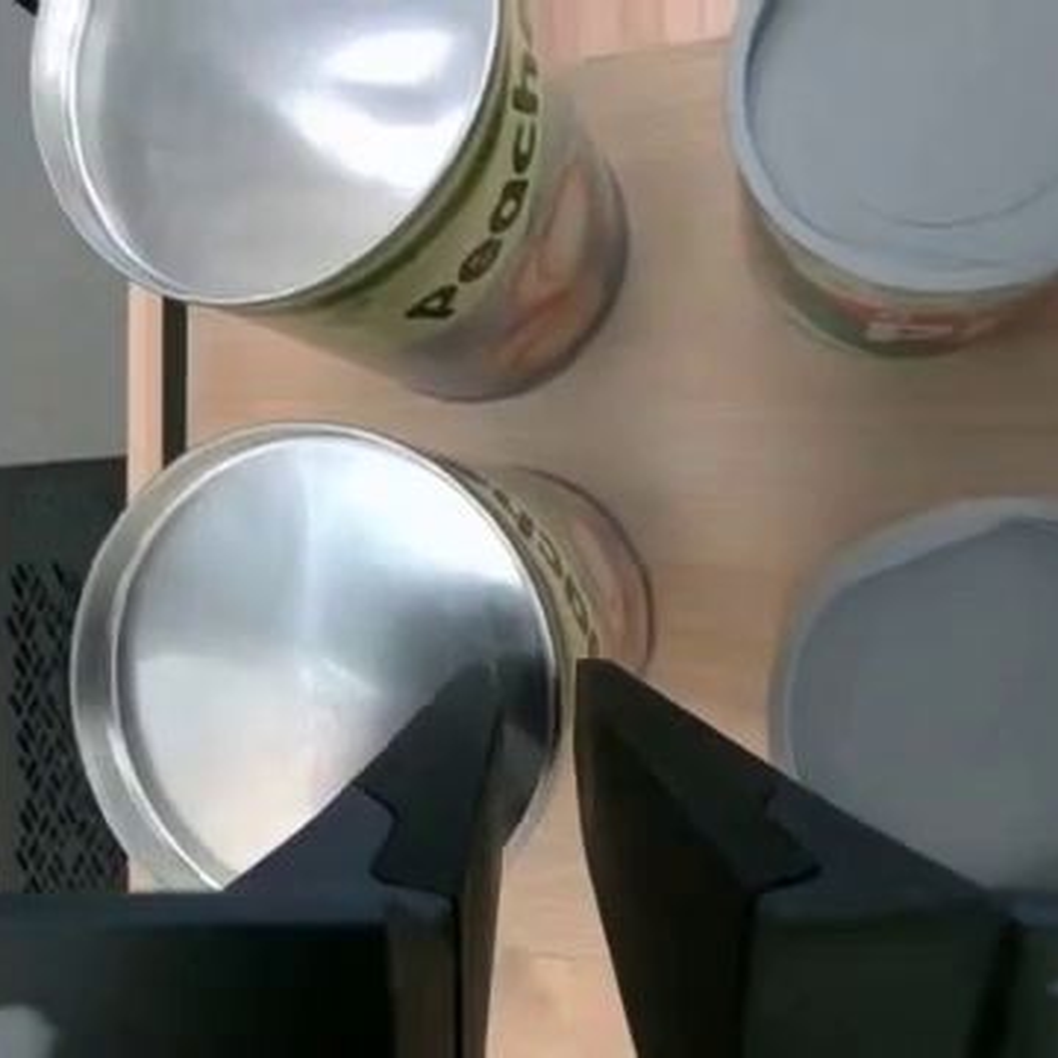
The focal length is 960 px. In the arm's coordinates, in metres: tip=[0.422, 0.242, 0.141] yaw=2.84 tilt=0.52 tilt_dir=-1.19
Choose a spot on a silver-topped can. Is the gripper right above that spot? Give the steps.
Silver-topped can: at (321, 648)
Spot straight below the gripper: (536, 702)
Gap right in the image ≈ -0.026 m
Gap up in the image ≈ 0.006 m
Image right, in the arm's axes = (cos(yaw), sin(yaw)) = (cos(2.84), sin(2.84)) = (-0.955, 0.297)
Image up, in the arm's axes = (-sin(yaw), cos(yaw)) = (-0.297, -0.955)
Move = gap right * image right + gap up * image up = -0.026 * (-0.955, 0.297) + 0.006 * (-0.297, -0.955) = (0.023, -0.013) m
Target = tip + move = (0.422, 0.242) + (0.023, -0.013) = (0.445, 0.229) m
Distance to move = sqrt(0.023^2 + (-0.013)^2) = 0.026 m
Lined up (within 0.02 m)? 0.026 >= 0.02, so no
